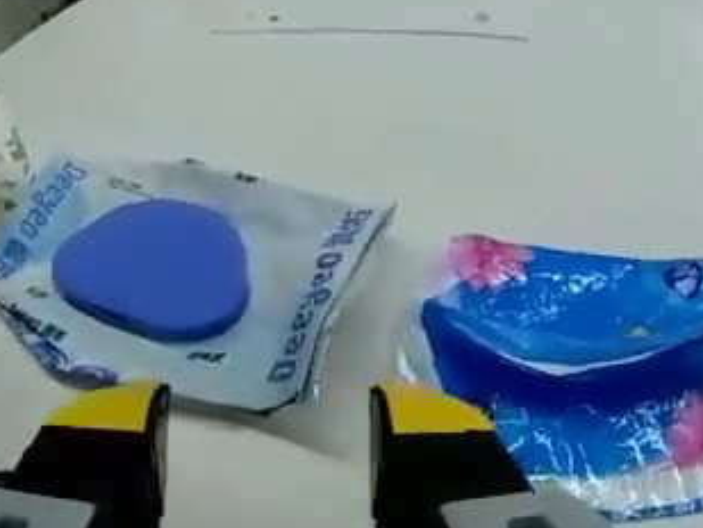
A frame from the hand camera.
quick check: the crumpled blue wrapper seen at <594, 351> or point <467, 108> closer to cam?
crumpled blue wrapper seen at <594, 351>

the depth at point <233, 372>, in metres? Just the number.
0.175

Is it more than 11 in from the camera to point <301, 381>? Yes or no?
no

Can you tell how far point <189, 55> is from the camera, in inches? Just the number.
15.4

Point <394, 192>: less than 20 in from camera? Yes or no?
yes

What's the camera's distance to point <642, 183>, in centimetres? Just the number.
22.2

